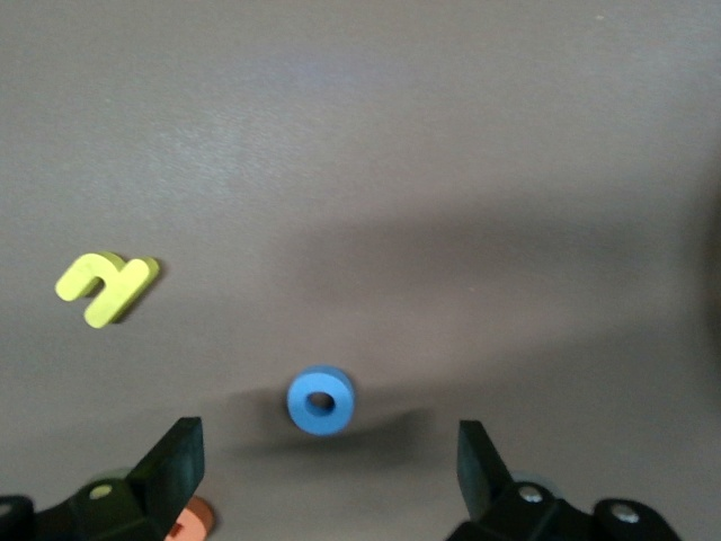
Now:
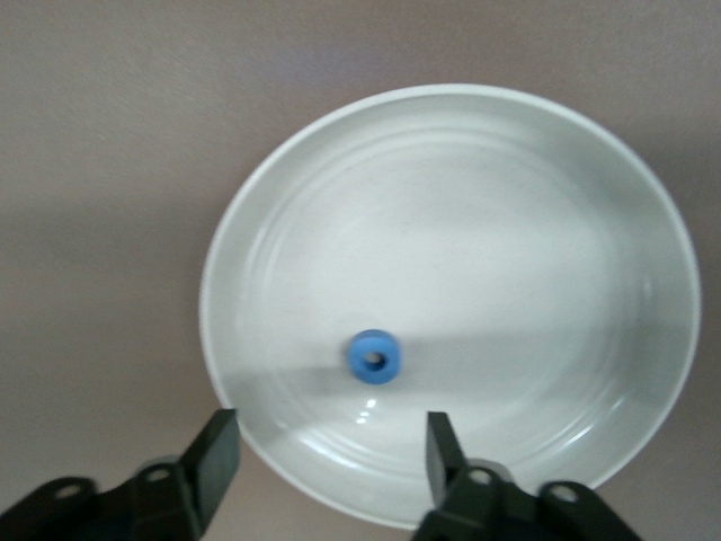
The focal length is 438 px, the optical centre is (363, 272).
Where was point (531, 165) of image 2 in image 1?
out of view
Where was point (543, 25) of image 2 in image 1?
out of view
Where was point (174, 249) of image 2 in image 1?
[680, 169]
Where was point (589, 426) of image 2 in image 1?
out of view
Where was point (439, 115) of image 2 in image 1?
out of view
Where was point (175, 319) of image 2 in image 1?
[665, 273]
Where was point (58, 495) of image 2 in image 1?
on the gripper
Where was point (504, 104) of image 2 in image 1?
out of view
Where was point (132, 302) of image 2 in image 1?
[605, 255]
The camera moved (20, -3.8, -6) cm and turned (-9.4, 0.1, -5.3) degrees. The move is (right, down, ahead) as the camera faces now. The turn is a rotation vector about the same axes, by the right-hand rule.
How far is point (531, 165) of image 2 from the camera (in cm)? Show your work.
In image 1: out of view, so can't triangulate
Depth ≈ 16.6 cm
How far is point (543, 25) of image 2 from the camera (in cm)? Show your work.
In image 1: out of view, so can't triangulate
Depth ≈ 16.1 cm
